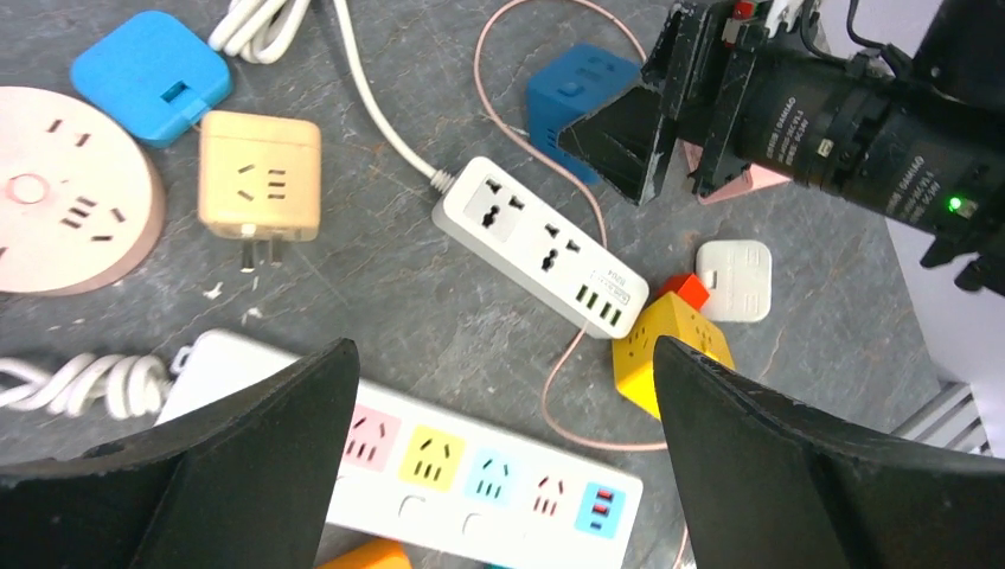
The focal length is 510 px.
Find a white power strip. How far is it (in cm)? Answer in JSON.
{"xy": [490, 212], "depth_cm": 33.3}
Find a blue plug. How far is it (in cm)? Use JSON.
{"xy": [152, 76], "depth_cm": 27.7}
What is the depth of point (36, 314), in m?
0.265
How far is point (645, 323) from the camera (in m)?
0.361
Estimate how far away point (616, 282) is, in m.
0.361
